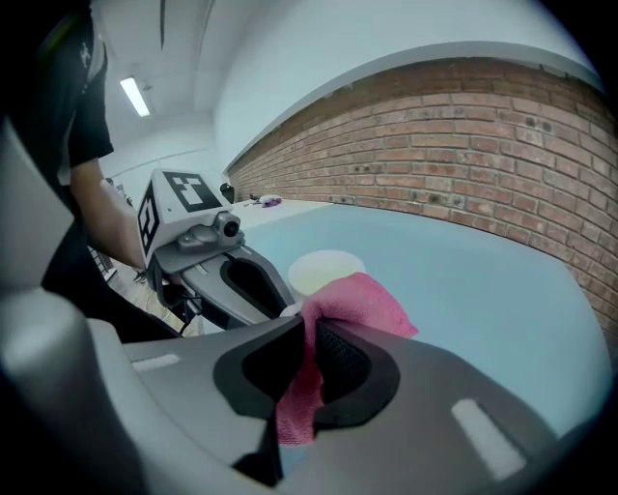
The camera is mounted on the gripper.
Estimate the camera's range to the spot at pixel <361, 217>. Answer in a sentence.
Relative to the camera, the spot at pixel <361, 217> sits at a depth of 621 mm.
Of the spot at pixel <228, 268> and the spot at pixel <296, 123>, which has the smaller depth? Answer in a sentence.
Comparing how far the spot at pixel <228, 268> and the spot at pixel <296, 123> are from the camera, the nearer is the spot at pixel <228, 268>.
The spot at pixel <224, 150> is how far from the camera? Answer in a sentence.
The range from the camera to the spot at pixel <224, 150> is 2107 mm.
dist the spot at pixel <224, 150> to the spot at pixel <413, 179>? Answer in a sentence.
Going straight from the spot at pixel <224, 150> to the spot at pixel <413, 179> covers 2938 mm.
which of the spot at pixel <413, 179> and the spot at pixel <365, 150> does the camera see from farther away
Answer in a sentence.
Of the spot at pixel <413, 179> and the spot at pixel <365, 150>, the one with the larger depth is the spot at pixel <365, 150>.
